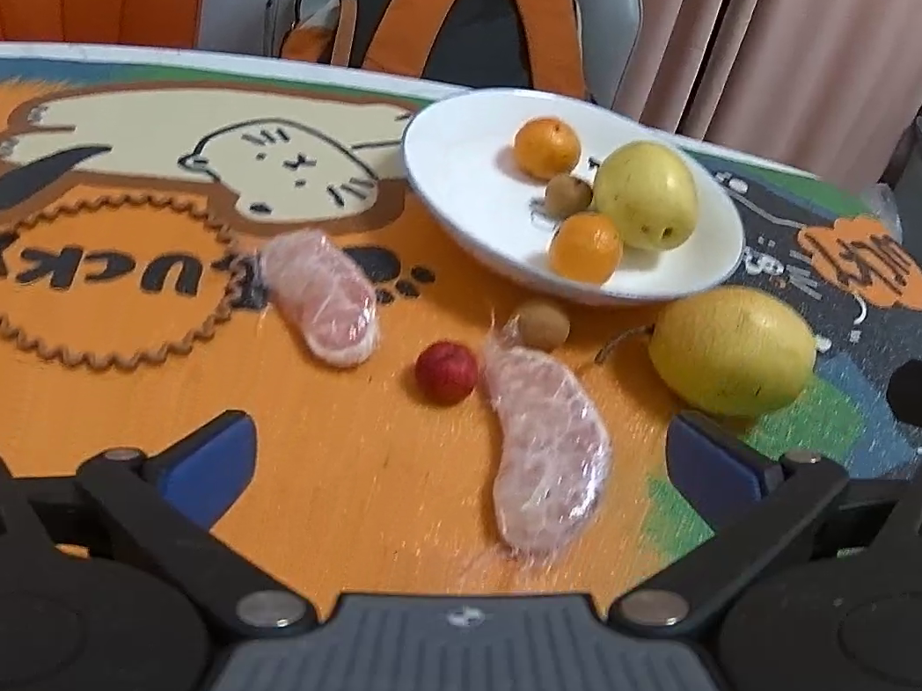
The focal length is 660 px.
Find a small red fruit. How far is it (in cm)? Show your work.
Location: (448, 367)
Endpoints: (425, 349), (469, 393)
Apparent size = √((469 - 425)² + (393 - 349)²) = 62 px
Actual size ≈ 2.7 cm
Distance from the camera = focal length × actual size / apparent size = 660 × 2.7 / 62 = 28.7 cm
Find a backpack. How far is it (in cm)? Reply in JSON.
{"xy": [467, 14], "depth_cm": 74.0}
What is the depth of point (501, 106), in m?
0.440
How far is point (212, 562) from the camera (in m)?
0.067
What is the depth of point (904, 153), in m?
1.840
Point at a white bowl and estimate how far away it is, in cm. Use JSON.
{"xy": [457, 145], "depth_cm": 41.0}
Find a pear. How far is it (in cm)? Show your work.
Location: (643, 189)
Endpoints: (613, 152), (686, 240)
Apparent size = √((686 - 613)² + (240 - 152)²) = 114 px
Actual size ≈ 6.5 cm
Distance from the camera = focal length × actual size / apparent size = 660 × 6.5 / 114 = 37.6 cm
